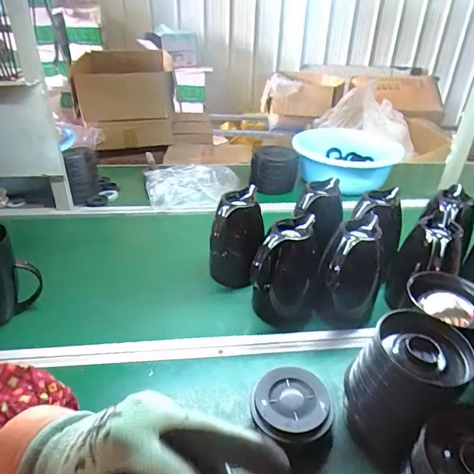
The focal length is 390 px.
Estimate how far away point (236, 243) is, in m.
0.797
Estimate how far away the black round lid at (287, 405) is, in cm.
56.8
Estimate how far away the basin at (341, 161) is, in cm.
136.9
